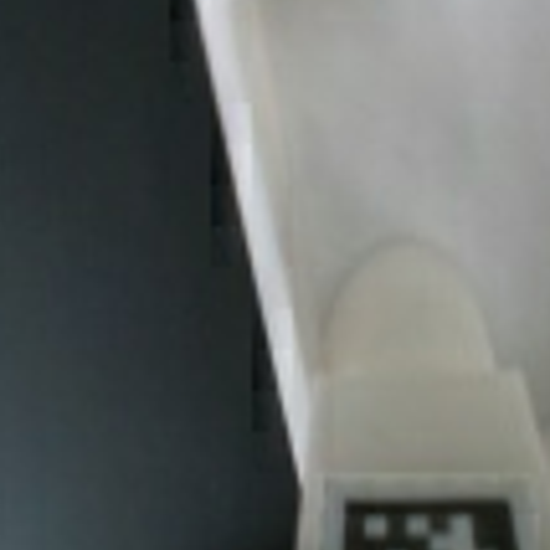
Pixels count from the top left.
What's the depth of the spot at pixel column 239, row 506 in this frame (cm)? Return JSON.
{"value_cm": 16.1}
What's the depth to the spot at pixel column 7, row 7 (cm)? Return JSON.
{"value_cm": 14.6}
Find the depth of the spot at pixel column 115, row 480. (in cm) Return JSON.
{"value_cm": 16.2}
